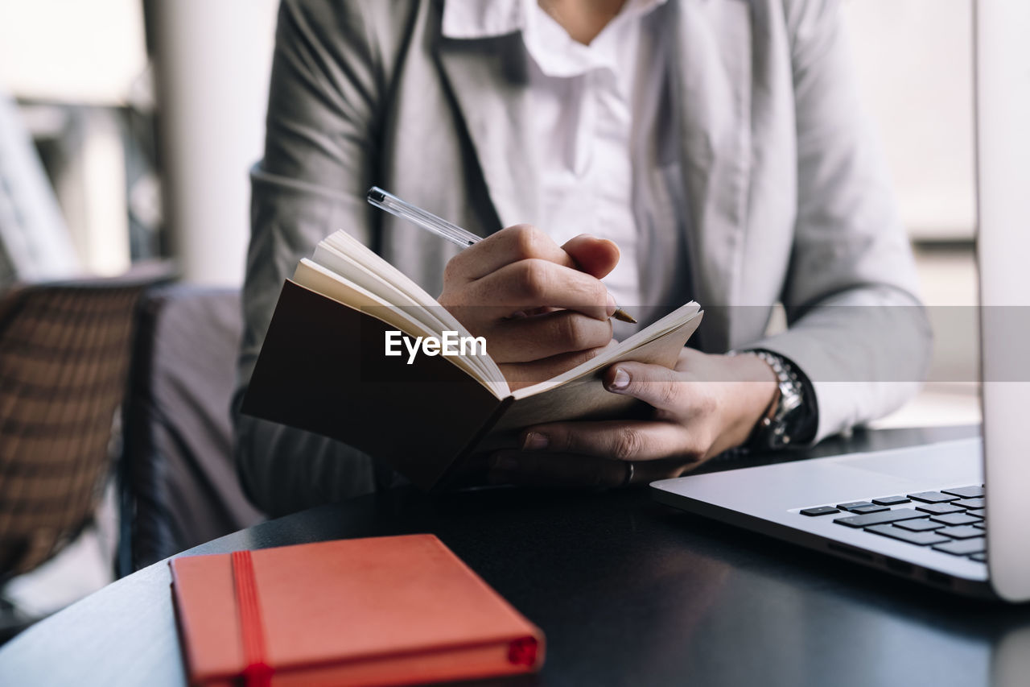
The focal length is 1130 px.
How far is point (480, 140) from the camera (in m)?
0.842
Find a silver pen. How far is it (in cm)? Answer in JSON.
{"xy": [441, 227], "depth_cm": 60.2}
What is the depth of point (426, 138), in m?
0.850
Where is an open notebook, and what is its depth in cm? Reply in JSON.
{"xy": [416, 389], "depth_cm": 53.2}
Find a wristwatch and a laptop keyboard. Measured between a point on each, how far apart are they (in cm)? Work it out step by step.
Wristwatch: pixel (782, 408), depth ≈ 71.8 cm
Laptop keyboard: pixel (920, 518), depth ≈ 48.4 cm
Difference in the image plane ≈ 3.3 cm
Depth difference = 71.8 - 48.4 = 23.4 cm
Straight-line distance = √(difference in the image plane² + depth difference²) = √(3.3² + 23.4²) = 23.6 cm
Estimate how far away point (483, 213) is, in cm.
85.9
